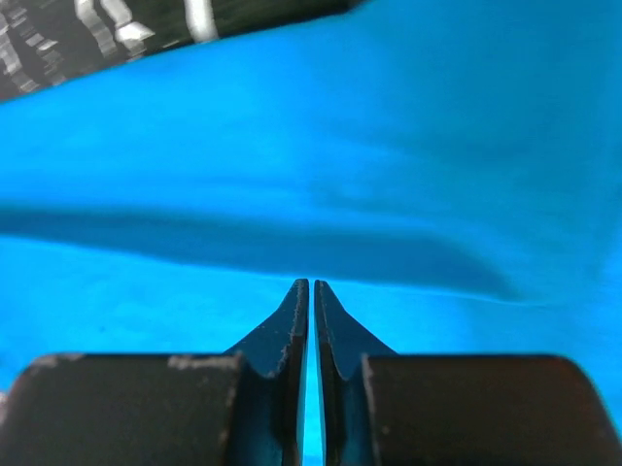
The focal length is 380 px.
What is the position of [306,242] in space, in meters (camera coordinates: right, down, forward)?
(-0.004, 0.003, 0.199)

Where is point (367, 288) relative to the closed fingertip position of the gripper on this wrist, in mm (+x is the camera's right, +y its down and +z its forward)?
(30, 8, 55)

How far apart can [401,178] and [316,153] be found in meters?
0.039

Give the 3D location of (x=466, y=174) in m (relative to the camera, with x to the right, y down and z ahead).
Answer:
(0.062, -0.026, 0.155)

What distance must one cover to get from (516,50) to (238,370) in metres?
0.141

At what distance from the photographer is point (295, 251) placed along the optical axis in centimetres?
20.5

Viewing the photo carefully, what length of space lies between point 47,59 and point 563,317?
279 millimetres

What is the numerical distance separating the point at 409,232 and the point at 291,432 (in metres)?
0.131

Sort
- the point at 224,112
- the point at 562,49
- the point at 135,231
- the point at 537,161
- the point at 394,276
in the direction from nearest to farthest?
the point at 562,49, the point at 537,161, the point at 224,112, the point at 394,276, the point at 135,231

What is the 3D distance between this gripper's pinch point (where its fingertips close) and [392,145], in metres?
0.067

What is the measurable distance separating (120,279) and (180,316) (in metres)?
0.049

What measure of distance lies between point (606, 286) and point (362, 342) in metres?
0.139

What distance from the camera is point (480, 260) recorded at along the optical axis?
174 mm

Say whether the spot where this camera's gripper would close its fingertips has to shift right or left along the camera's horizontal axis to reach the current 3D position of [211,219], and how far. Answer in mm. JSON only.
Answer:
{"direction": "left", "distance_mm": 55}

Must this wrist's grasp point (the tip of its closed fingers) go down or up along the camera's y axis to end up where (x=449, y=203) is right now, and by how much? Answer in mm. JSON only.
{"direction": "up", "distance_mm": 34}

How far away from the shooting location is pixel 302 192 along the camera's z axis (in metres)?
0.183

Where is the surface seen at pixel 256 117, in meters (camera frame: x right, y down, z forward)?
(-0.026, -0.053, 0.169)

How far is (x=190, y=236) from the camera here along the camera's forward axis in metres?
0.222

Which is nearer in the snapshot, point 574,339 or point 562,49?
point 562,49

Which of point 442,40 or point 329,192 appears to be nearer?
point 442,40

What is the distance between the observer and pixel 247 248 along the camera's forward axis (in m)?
0.214

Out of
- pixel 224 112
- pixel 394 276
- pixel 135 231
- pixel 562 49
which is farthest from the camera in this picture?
pixel 135 231

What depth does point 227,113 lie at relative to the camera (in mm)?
171

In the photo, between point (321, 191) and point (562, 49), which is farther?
point (321, 191)

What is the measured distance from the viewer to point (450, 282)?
186 mm

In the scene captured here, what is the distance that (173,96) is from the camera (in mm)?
175

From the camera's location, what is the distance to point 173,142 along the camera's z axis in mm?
188
